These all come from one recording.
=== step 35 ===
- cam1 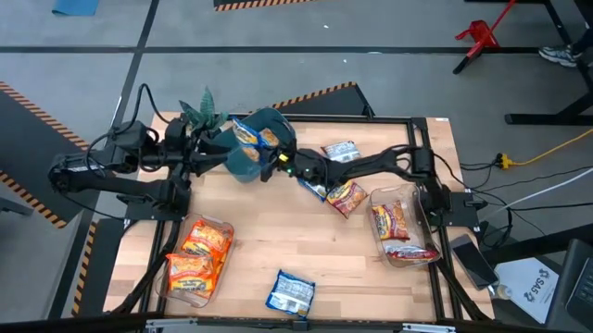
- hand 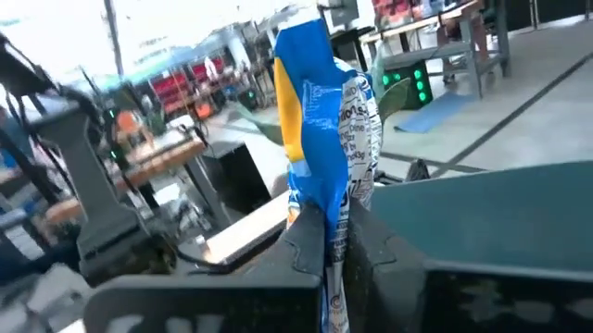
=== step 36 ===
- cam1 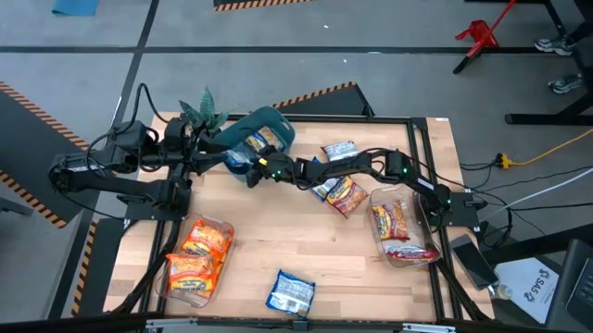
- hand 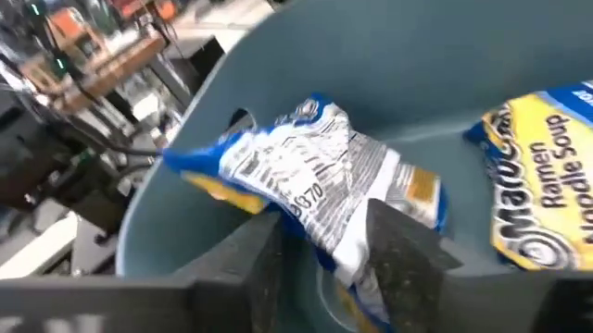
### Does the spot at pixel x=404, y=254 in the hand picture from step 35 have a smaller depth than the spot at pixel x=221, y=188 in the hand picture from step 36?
Yes

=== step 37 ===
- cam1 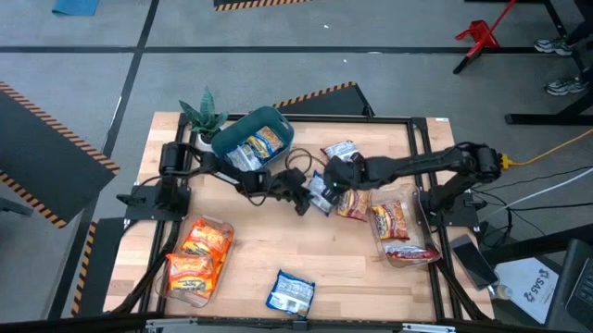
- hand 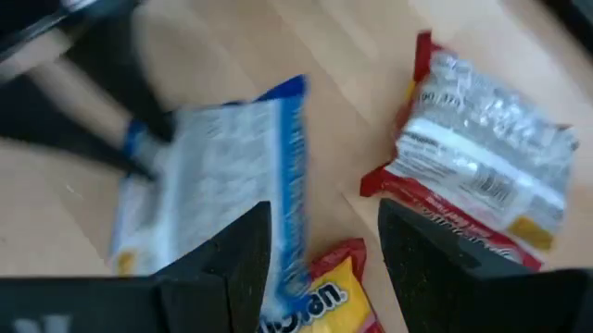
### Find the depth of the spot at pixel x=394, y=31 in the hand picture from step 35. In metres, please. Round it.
3.2

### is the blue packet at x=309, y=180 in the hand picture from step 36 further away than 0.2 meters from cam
No

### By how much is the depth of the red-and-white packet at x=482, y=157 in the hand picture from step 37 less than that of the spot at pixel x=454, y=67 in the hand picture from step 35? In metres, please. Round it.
2.8

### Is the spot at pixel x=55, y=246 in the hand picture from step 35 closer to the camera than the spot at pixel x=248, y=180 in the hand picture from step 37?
No

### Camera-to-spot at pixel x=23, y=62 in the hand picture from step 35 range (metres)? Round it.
0.3

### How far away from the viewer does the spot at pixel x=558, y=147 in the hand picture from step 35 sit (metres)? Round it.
1.8

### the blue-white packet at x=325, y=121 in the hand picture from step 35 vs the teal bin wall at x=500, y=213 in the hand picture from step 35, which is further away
teal bin wall

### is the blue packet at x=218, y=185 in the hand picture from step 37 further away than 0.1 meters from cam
Yes

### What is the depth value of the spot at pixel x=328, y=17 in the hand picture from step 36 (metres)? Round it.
0.2

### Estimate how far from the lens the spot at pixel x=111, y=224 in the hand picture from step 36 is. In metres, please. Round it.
0.3

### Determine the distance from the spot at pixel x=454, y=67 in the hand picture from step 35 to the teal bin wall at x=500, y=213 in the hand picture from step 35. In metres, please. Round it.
3.3

